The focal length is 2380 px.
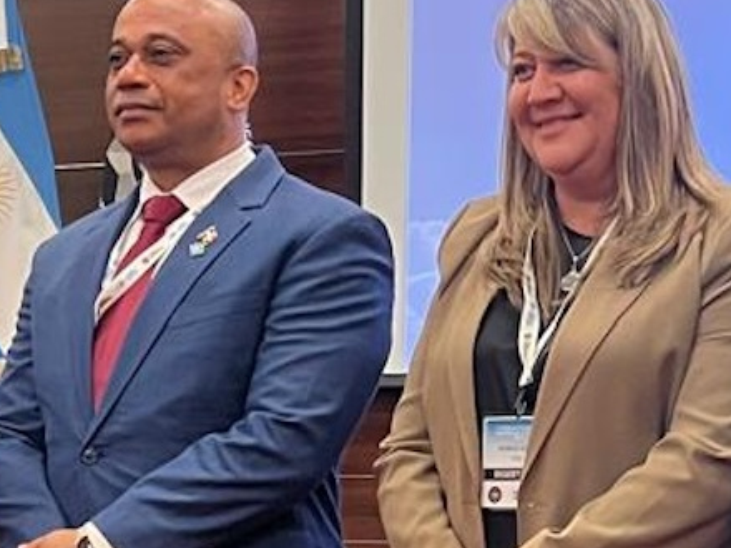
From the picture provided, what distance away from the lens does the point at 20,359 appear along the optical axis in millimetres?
2832

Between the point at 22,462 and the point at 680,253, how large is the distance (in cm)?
81

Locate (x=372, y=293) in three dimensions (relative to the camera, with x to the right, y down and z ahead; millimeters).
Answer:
(9, 22, 2713)

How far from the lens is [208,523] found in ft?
8.28

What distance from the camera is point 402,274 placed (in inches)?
242

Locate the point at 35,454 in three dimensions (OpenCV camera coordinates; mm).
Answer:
(-378, 206, 2748)

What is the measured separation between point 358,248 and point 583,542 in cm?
54

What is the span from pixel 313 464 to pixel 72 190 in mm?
4462

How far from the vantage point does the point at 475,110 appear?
6045 mm

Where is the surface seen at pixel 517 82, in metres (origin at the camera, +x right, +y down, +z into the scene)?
(0.16, -0.20, 2.48)

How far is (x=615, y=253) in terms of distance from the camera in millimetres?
2432

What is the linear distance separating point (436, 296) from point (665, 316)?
33 cm

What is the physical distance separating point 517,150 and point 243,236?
0.35 metres

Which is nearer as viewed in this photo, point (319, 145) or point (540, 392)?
point (540, 392)

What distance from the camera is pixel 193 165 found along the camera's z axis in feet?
9.04

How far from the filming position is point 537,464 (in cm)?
242

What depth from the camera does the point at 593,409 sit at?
240cm

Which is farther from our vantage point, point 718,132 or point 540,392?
point 718,132

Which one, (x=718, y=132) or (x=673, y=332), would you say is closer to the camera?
(x=673, y=332)

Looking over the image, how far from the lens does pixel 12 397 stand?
9.20 ft

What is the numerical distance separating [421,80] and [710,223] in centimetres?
374
